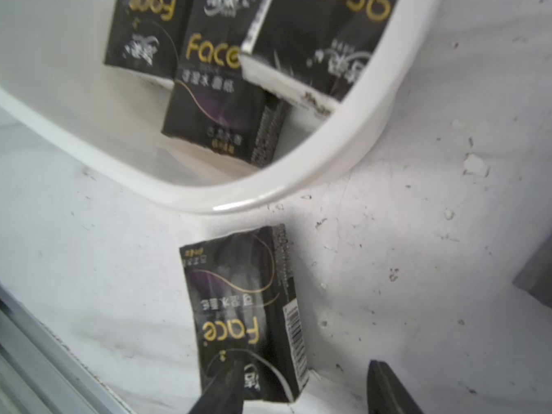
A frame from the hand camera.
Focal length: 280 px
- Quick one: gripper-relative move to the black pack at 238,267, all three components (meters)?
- Left by 0.028 m / up by 0.024 m / forward by 0.026 m.
